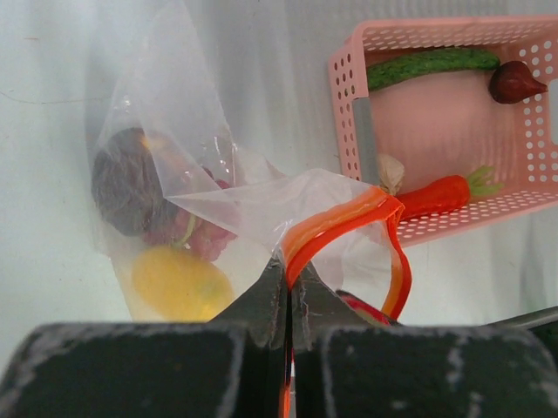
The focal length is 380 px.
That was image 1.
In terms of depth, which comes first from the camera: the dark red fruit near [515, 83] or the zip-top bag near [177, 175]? the zip-top bag
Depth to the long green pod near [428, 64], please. approximately 41.0 centimetres
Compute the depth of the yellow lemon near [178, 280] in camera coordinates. approximately 33.1 centimetres
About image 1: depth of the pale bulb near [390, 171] approximately 39.2 centimetres
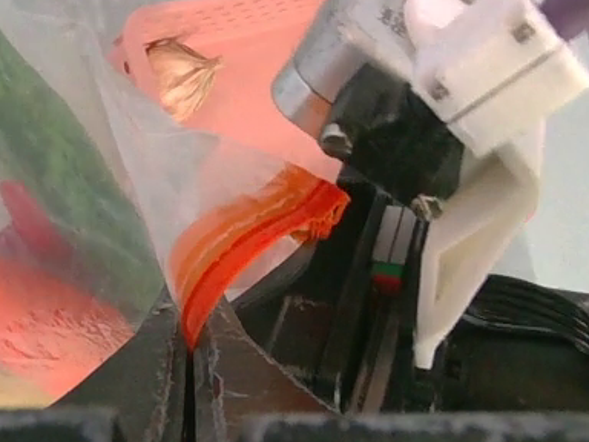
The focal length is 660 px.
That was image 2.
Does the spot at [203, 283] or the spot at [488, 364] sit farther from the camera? the spot at [488, 364]
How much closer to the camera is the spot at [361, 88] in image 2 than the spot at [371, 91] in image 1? 29.5 centimetres
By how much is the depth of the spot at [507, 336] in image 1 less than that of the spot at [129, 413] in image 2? 4.3 centimetres
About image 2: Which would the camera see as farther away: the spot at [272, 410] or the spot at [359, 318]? the spot at [359, 318]
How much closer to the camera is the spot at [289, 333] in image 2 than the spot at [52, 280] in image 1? 19.3 centimetres
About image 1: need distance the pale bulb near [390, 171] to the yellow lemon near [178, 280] approximately 23.7 centimetres
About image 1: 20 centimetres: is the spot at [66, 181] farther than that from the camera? yes
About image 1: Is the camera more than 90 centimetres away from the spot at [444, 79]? no
